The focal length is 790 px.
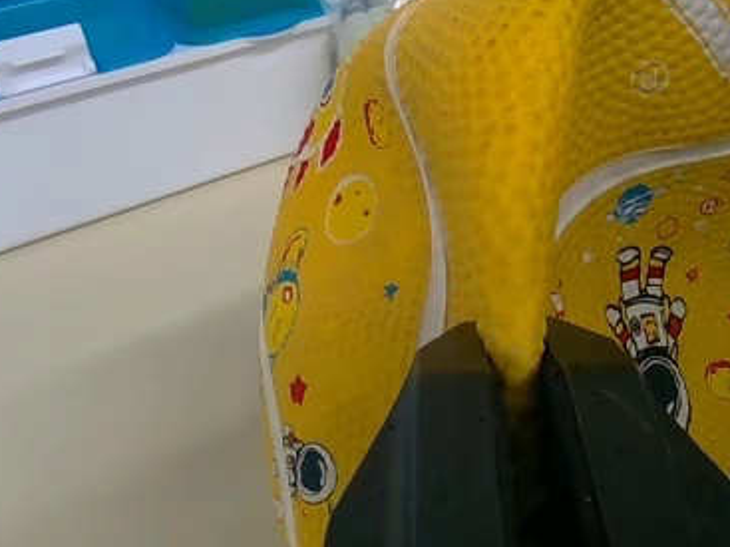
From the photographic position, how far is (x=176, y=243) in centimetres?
33.3

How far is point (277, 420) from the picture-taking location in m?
0.13

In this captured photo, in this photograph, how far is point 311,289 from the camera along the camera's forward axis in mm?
130

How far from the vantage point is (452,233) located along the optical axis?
89mm

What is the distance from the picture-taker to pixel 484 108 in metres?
0.09

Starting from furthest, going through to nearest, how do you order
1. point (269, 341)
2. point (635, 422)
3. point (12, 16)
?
point (12, 16) > point (269, 341) > point (635, 422)

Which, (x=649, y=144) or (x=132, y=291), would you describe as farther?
(x=132, y=291)

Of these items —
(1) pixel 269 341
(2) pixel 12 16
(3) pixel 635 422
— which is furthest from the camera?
(2) pixel 12 16

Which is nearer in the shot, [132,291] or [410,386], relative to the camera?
[410,386]

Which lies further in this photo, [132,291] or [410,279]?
[132,291]

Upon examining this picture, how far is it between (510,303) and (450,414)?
1.6cm

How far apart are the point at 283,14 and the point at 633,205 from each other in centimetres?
26.0

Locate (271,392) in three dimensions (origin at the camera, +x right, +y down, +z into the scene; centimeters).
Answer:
(-1.5, 2.0, 13.3)

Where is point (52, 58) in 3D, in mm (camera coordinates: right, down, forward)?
(-119, -82, 310)

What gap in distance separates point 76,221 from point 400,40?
0.27 meters

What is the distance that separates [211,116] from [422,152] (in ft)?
0.89

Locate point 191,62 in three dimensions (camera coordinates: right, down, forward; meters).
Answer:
(-0.073, -0.089, 0.338)

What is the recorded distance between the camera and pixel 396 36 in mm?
111

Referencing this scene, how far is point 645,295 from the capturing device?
0.450ft

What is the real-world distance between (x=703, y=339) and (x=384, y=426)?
0.10 metres

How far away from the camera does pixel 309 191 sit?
139mm

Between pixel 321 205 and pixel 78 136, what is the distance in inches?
8.94

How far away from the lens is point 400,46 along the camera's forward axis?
0.11 metres
